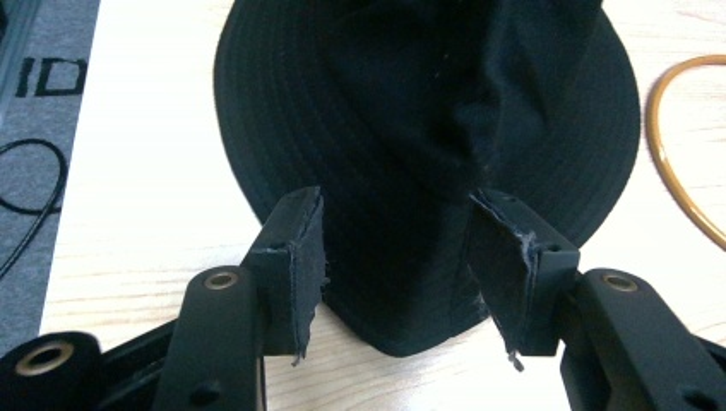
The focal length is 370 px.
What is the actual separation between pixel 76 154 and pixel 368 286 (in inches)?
6.44

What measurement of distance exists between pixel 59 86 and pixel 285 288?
3.762ft

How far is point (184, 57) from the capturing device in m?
0.216

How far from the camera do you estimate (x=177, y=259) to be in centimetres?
17.2

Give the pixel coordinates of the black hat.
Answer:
(411,129)

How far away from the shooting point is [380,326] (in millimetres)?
154

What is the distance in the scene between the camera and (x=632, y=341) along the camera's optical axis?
0.056m

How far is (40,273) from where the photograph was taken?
741mm

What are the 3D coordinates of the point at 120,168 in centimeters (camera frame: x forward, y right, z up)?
(18.7, -12.3, 1.9)

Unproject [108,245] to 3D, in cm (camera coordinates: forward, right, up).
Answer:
(17.2, -11.9, -1.9)

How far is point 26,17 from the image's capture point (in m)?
0.944

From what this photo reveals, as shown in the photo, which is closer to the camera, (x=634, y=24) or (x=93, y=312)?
(x=93, y=312)

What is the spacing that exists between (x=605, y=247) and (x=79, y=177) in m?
0.270

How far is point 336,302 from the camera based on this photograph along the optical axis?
0.161m

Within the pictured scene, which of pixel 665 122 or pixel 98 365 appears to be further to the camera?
pixel 665 122

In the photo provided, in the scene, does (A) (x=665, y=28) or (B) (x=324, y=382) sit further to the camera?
(A) (x=665, y=28)

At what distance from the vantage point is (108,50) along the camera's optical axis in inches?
8.45

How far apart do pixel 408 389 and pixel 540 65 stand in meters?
0.141
